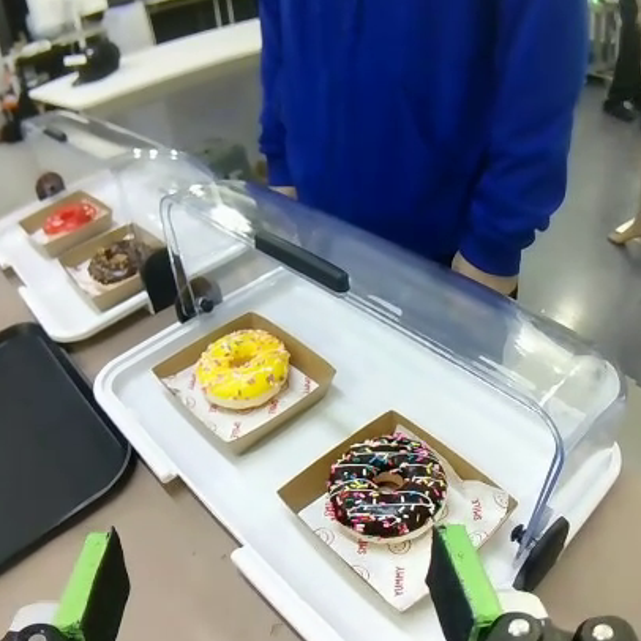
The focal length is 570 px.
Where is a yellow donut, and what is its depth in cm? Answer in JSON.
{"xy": [243, 368], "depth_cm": 54.1}
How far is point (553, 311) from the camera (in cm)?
191.4
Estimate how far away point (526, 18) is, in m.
0.51
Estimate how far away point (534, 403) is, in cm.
29.7
